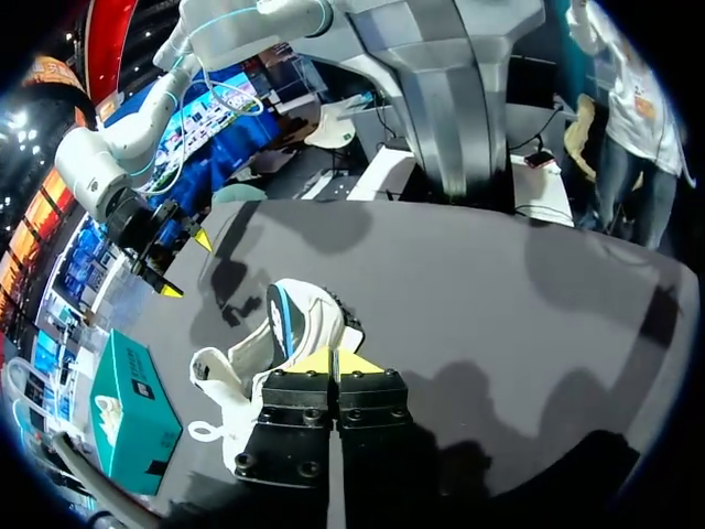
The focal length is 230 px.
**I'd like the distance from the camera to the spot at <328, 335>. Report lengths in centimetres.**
25.4

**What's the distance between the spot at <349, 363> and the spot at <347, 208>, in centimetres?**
41.1

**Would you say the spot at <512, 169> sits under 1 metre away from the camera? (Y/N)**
Y

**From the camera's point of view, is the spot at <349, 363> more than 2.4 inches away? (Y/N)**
Y

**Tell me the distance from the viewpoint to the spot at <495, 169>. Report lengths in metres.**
0.573

